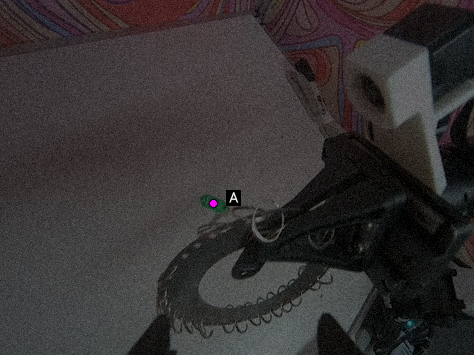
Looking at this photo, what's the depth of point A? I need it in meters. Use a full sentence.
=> The z-distance from the camera to point A is 0.477 m.
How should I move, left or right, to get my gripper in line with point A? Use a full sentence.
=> The side of the gripper that point A is on is the left.
